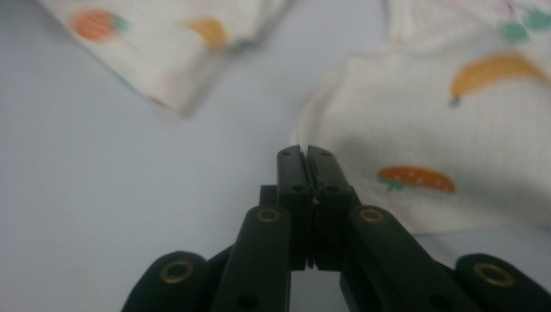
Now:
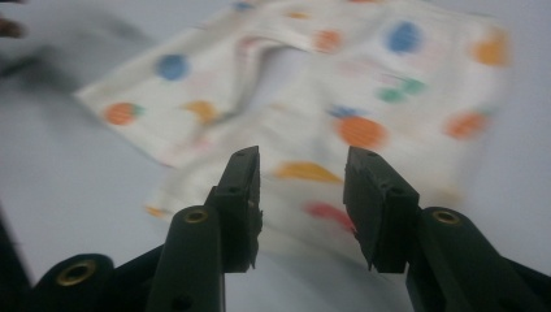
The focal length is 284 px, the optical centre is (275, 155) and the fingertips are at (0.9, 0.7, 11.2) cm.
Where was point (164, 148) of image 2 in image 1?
[154, 79]
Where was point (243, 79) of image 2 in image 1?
[275, 1]
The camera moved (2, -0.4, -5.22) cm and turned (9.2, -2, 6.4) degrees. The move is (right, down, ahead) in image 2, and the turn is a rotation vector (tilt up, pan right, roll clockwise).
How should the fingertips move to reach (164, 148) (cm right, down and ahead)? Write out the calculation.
In image 1: (154, 79)
Lens distortion: small
With the camera's turn undone = (154, 79) rotated by (-9.2, 2, -6.4) degrees = (164, 140)
Shift in y = 140 - 148 = -8 px, too small to triangulate
Depth ≈ 21.2 cm
Right of the camera = (x - centre x) * depth / focal length = (164 - 275) * 21.2 / 284 = -8.3 cm
Down from the camera = (y - centre y) * depth / focal length = (148 - 155) * 21.2 / 284 = -0.5 cm
From the fingertips = (right, down, depth) - fingertips = (-8.3, -0.5, 21.2) - (0.9, 0.7, 11.2) = (-9.2, -1.2, 10.0) cm
Would closing now pinch that exact spot? no
